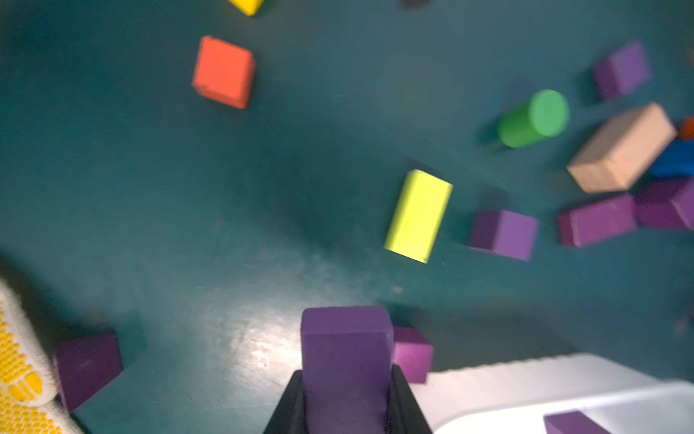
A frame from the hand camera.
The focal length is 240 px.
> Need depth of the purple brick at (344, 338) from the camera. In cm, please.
About 7.5 cm.
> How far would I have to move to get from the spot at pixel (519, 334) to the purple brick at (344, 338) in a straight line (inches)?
About 8.8 in.
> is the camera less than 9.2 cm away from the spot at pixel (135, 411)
No.
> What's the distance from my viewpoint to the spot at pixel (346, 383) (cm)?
About 7.8 cm.
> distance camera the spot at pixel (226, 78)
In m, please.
About 0.159 m.
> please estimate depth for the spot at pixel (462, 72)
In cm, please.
About 19.5 cm.
